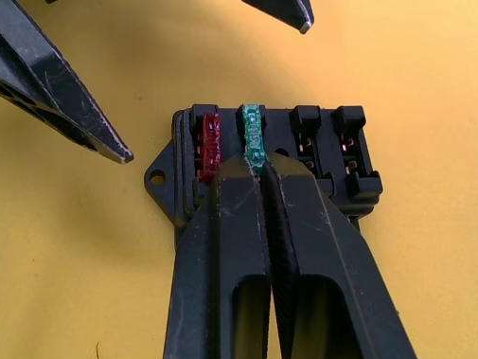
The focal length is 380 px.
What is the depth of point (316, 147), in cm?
13.8
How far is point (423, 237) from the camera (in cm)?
14.9
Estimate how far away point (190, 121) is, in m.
0.138
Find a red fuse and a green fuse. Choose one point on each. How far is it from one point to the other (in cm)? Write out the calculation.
Red fuse: pixel (209, 151), depth ≈ 12.9 cm
Green fuse: pixel (252, 116), depth ≈ 12.5 cm
Gap in the image plane ≈ 1.8 cm
Depth gap = 12.9 − 12.5 = 0.4 cm
Total distance = √(gap in the image plane² + depth gap²) = √(1.8² + 0.4²) = 1.8 cm
